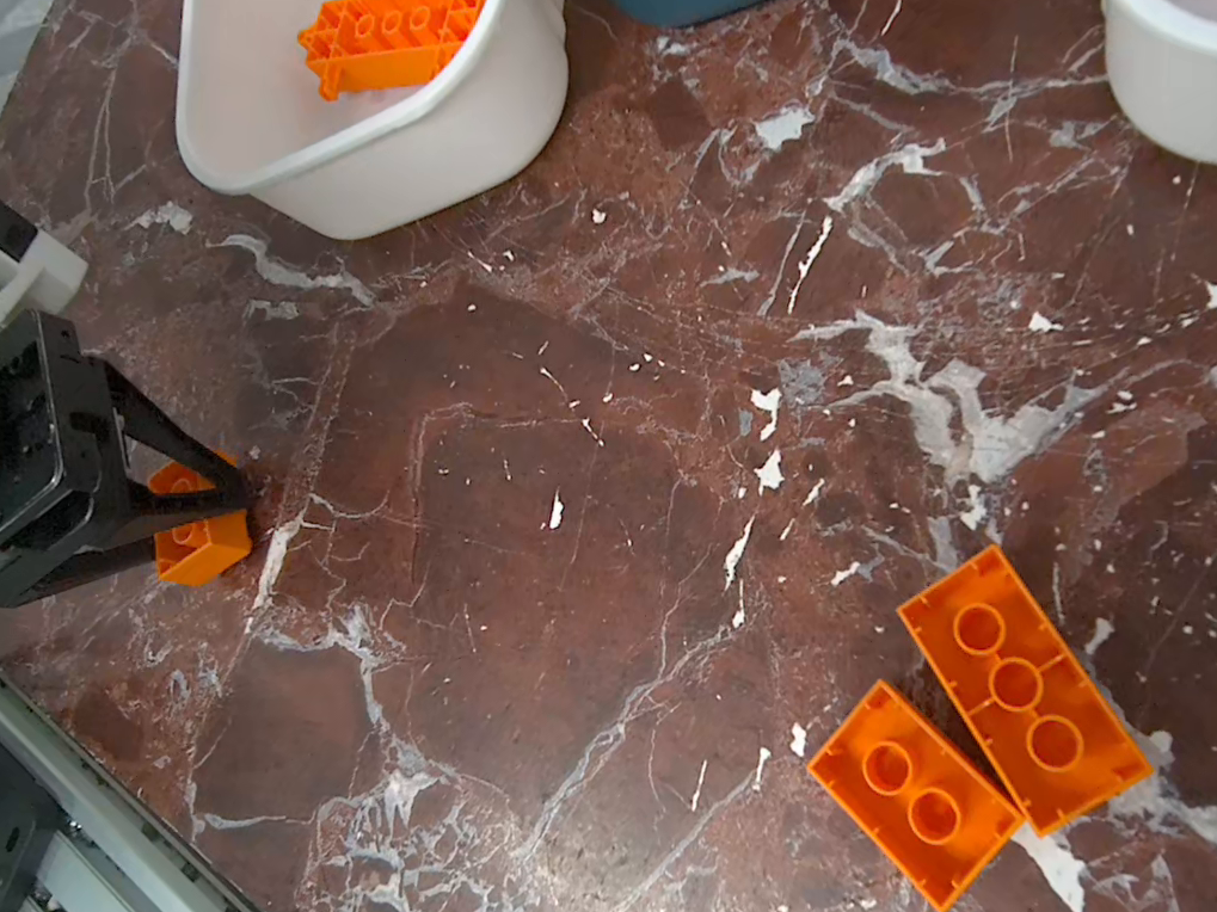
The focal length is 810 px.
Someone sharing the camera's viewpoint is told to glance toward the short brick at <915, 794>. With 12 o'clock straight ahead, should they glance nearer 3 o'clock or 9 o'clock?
3 o'clock.
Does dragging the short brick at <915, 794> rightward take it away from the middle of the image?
Yes.
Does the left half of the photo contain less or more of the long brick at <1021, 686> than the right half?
Less.
